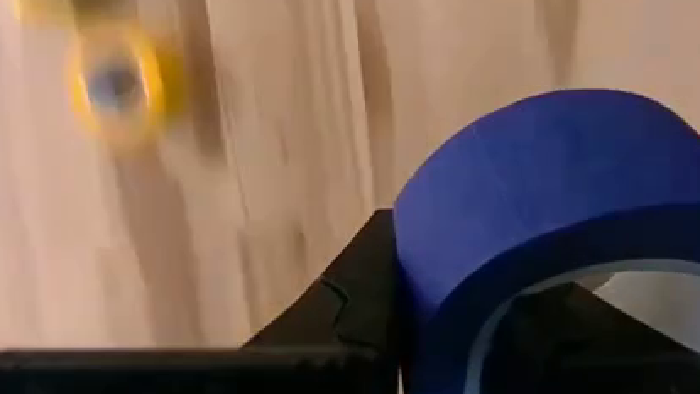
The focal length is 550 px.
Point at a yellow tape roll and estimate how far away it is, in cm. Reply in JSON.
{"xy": [125, 80], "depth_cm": 31.3}
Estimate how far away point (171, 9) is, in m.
0.32
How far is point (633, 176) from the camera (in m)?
0.07
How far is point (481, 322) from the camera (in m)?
0.07
